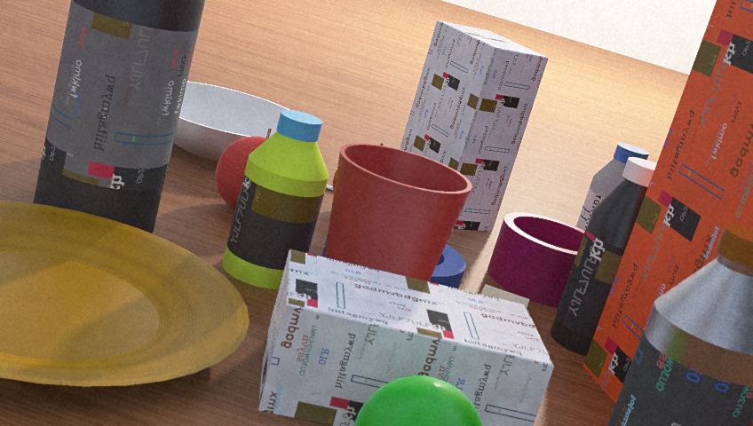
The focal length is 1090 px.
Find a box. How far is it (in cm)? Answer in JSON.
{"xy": [391, 337], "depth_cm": 59.0}
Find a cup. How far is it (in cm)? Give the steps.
Position in the image: (393, 209)
Edge pixels: (333, 196), (454, 225)
Span in pixels = sqrt((454 - 333)^2 + (225 - 196)^2) = 124 px
Real span: about 8.1 cm
Depth = focal length * real span / span in pixels = 1090 * 8.1 / 124 = 71.2 cm
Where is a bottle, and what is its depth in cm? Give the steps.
Position in the image: (277, 201)
Edge pixels: (258, 286), (302, 112)
Span in pixels = sqrt((302 - 258)^2 + (286 - 112)^2) = 179 px
Real span: about 12.5 cm
Depth = focal length * real span / span in pixels = 1090 * 12.5 / 179 = 76.1 cm
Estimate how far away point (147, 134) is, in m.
0.750
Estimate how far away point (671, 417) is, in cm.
56.0
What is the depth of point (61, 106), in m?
0.745
